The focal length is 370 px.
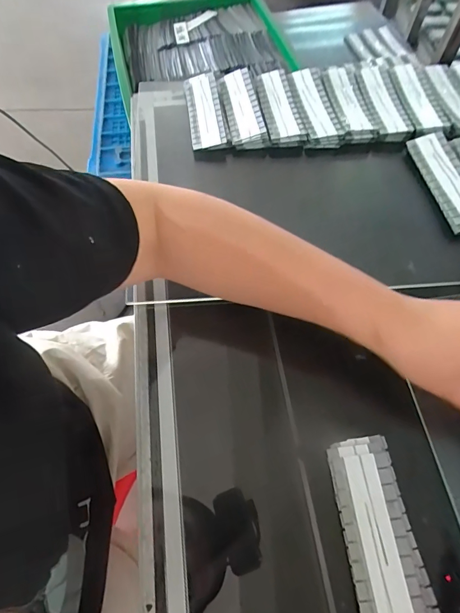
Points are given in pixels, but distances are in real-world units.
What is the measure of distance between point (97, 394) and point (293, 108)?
42.8 cm

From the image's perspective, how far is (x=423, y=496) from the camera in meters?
0.329

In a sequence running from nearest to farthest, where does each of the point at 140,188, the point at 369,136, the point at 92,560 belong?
the point at 140,188 → the point at 92,560 → the point at 369,136

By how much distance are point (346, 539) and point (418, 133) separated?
429 millimetres

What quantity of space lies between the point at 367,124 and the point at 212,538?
0.590 meters

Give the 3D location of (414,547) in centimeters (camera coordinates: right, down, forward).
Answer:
(12.3, 16.1, 24.8)

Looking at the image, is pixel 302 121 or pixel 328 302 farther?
pixel 302 121

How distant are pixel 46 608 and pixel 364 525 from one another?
209 millimetres

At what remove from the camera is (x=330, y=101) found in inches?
18.29

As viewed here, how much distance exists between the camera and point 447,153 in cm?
41.7

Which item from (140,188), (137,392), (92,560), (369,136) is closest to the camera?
(140,188)

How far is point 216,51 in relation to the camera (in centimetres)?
91.2

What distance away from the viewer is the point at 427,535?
1.038 ft

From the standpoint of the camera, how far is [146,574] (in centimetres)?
24.5

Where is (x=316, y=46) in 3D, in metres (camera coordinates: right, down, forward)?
(0.265, -0.801, 1.141)

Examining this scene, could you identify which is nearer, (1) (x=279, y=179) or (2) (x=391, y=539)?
(2) (x=391, y=539)

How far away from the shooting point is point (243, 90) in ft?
1.522

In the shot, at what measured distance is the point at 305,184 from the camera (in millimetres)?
465

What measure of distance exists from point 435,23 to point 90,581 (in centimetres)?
170.5

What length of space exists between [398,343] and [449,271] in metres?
0.152

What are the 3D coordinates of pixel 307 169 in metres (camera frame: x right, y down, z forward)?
(0.095, -0.168, 0.454)

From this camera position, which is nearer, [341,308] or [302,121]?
[341,308]

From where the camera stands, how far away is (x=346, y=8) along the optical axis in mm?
1148
